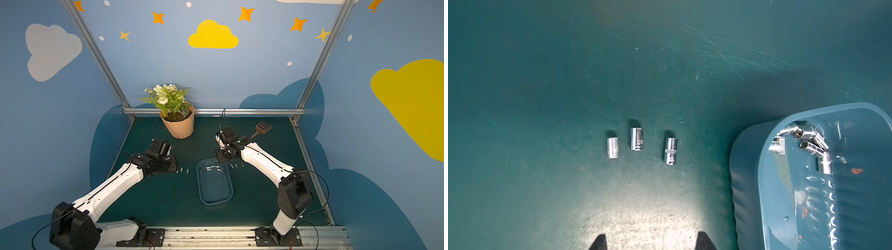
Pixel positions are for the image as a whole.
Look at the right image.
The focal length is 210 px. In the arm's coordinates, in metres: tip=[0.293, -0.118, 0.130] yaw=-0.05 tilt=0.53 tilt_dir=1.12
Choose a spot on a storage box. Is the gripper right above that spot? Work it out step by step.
Storage box: pixel (744, 190)
Where the gripper would land: (626, 166)
Error right in the picture ≈ 0.106 m
Error up in the picture ≈ -0.018 m
Picture right, in the arm's axes = (cos(yaw), sin(yaw)) = (cos(-0.05), sin(-0.05)) = (0.999, -0.050)
Picture up, in the arm's axes = (-sin(yaw), cos(yaw)) = (0.050, 0.999)
Move = error right × picture right + error up × picture up = 0.106 × (0.999, -0.050) + (-0.018) × (0.050, 0.999) = (0.105, -0.023) m
Target = tip + move = (0.293, -0.118) + (0.105, -0.023) = (0.398, -0.141) m
Distance to move = √(0.105² + (-0.023)²) = 0.107 m
Lined up (within 0.02 m)? 0.107 ≥ 0.02, so no
